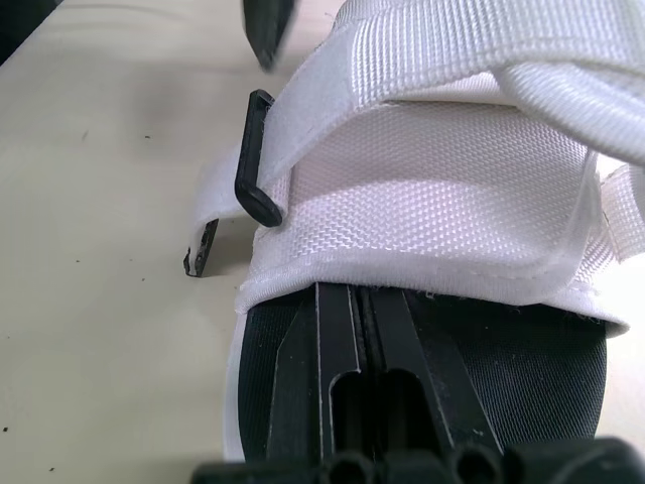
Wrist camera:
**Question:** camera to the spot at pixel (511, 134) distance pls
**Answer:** Roughly 0.091 m.

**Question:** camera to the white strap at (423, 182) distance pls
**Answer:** Roughly 0.086 m.

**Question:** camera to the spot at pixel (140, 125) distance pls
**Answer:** Roughly 0.175 m.

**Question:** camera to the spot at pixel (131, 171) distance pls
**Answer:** Roughly 0.154 m.

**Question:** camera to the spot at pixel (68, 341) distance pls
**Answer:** Roughly 0.107 m.

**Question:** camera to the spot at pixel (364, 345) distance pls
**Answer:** Roughly 0.064 m.

